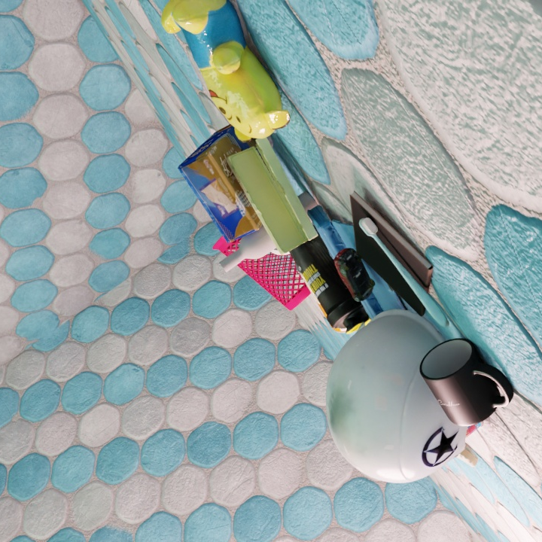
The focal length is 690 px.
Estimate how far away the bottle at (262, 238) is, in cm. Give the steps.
Edges: (225, 272), (318, 202)
Actual size parallel to the image plane ≈ 20.4 cm
Size in the image = sqrt((318 - 225)^2 + (272 - 202)^2) = 116 px
Depth = focal length * actual size / size in the image = 690 * 20.4 / 116 = 121.3 cm
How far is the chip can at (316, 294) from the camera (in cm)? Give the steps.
Edges: (306, 268), (344, 332)
Actual size parallel to the image plane ≈ 15.9 cm
Size in the image = sqrt((344 - 306)^2 + (332 - 268)^2) = 74 px
Depth = focal length * actual size / size in the image = 690 * 15.9 / 74 = 148.3 cm
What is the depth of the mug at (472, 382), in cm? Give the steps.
Edges: (442, 342), (490, 416)
Actual size parallel to the image plane ≈ 11.5 cm
Size in the image = sqrt((490 - 442)^2 + (416 - 342)^2) = 88 px
Depth = focal length * actual size / size in the image = 690 * 11.5 / 88 = 90.2 cm
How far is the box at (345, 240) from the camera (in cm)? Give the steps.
Edges: (316, 207), (386, 309)
Actual size parallel to the image plane ≈ 20.7 cm
Size in the image = sqrt((386 - 316)^2 + (309 - 207)^2) = 124 px
Depth = focal length * actual size / size in the image = 690 * 20.7 / 124 = 115.2 cm
